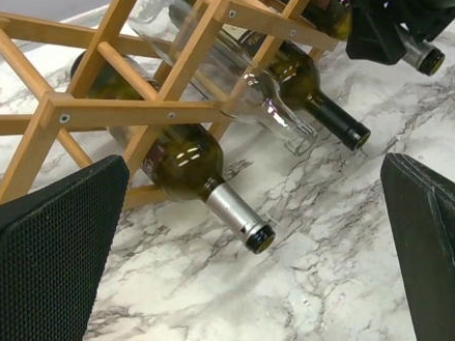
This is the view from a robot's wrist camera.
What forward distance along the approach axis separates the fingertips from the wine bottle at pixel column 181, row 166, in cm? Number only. 15.0
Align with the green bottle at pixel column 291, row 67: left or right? right
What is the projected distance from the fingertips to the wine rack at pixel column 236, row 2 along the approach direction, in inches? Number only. 8.7
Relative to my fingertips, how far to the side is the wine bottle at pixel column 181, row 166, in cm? left: 8.0
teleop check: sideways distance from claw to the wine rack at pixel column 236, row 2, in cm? left: 2.3
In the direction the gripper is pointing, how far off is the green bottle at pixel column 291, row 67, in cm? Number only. 27.0
